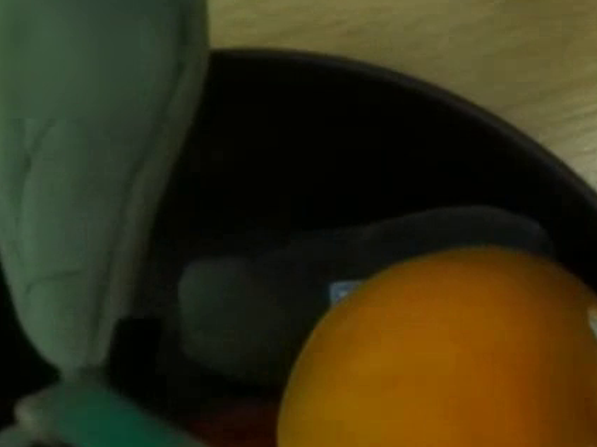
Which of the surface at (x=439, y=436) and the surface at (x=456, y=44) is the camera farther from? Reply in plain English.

It would be the surface at (x=456, y=44).

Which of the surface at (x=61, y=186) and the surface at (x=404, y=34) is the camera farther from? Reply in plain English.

It would be the surface at (x=404, y=34).

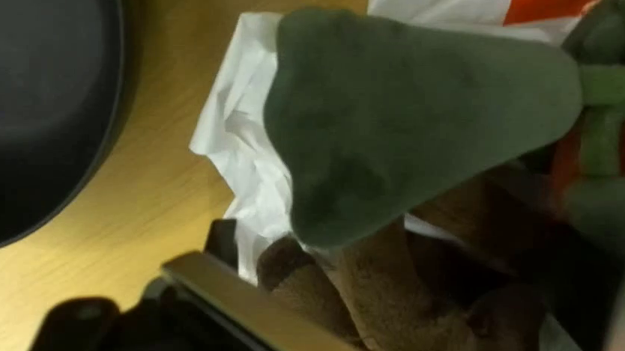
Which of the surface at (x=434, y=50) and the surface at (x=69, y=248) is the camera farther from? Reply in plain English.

It would be the surface at (x=69, y=248).

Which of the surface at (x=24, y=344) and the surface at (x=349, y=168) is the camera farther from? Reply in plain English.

It would be the surface at (x=24, y=344).

